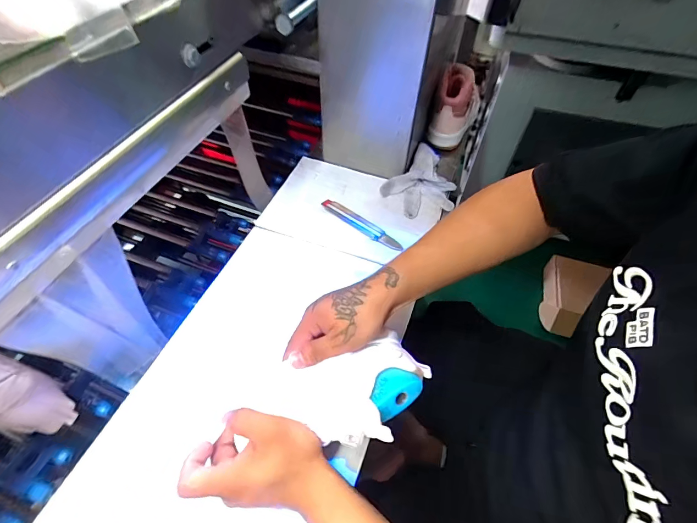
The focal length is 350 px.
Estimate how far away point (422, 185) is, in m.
0.649
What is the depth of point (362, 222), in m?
0.602
